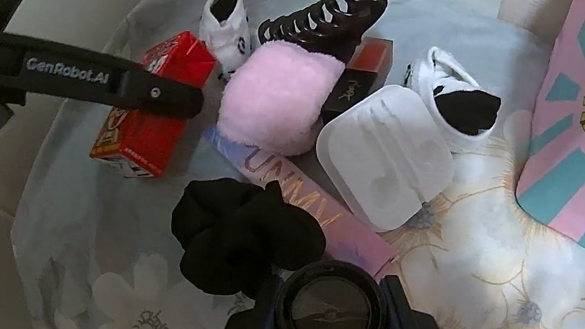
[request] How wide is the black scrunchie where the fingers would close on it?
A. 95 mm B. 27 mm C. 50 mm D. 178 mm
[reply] C
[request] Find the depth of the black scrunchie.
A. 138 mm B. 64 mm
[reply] A
